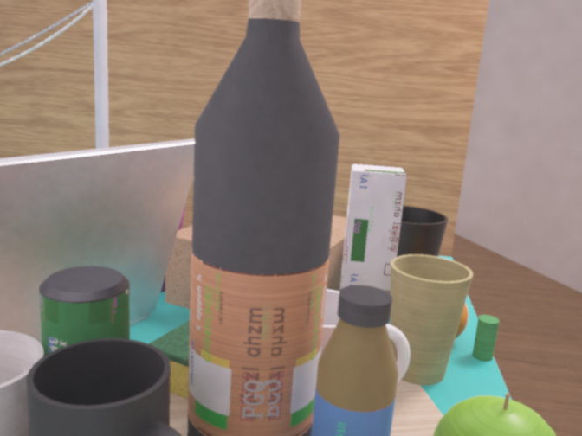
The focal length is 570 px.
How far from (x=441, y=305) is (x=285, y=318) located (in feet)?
0.660

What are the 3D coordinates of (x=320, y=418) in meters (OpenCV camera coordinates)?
(0.017, 0.116, 0.330)

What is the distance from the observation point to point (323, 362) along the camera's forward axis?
32.7cm

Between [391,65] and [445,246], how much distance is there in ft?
1.030

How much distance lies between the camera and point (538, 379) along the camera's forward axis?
81.02 inches

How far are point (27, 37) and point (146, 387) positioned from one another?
0.845 metres

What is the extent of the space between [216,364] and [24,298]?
0.635 feet

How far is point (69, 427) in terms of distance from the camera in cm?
26.5

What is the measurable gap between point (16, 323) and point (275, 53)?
11.97 inches

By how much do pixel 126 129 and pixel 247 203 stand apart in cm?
73.8

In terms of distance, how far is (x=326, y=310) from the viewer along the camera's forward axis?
496mm

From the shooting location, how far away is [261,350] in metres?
0.337

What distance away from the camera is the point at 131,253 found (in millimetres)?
529

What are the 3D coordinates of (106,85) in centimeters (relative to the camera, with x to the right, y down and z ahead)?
(-25.2, -18.2, 78.1)

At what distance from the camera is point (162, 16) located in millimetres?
933

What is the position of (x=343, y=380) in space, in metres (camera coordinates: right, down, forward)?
(0.029, 0.089, 0.314)

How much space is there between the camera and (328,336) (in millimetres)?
424

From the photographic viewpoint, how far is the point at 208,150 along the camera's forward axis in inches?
12.58
